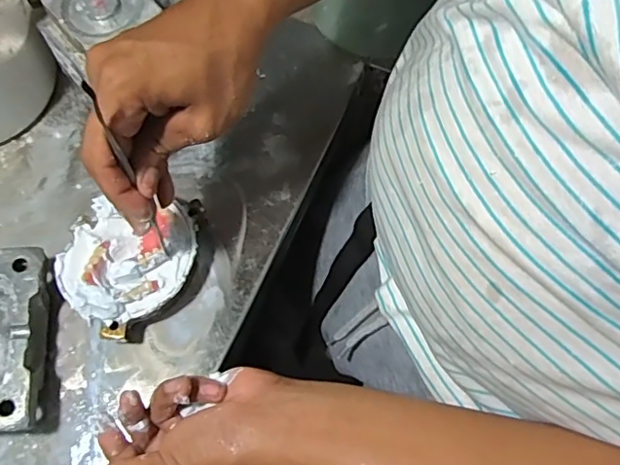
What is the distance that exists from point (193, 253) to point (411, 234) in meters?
0.167

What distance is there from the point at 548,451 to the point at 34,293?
1.088 feet

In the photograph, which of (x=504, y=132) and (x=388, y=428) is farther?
(x=388, y=428)

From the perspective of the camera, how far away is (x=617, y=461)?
277mm

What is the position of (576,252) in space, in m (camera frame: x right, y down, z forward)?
(0.113, 0.009, 0.250)

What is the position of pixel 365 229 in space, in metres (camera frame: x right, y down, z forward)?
(0.041, -0.002, 0.432)

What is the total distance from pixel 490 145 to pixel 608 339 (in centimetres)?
10.0

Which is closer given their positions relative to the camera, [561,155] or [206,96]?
[561,155]

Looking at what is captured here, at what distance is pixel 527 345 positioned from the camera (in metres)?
0.277

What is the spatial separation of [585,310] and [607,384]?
0.121 ft

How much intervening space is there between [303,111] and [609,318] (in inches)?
12.36

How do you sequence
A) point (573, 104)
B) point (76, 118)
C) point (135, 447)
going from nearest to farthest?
1. point (573, 104)
2. point (135, 447)
3. point (76, 118)

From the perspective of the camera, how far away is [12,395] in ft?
1.139

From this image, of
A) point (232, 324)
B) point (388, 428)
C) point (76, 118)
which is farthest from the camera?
point (76, 118)

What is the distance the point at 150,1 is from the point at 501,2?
24.2 cm

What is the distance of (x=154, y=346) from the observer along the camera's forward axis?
403 millimetres

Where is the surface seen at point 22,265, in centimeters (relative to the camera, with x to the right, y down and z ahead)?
(-20.7, 2.3, 38.7)

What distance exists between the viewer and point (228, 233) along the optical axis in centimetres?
44.5

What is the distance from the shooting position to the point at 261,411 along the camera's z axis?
1.019 ft

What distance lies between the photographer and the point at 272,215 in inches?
17.89

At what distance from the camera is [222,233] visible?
0.444 metres

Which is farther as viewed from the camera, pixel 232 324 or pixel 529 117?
pixel 232 324

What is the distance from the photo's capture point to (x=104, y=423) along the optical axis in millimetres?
335
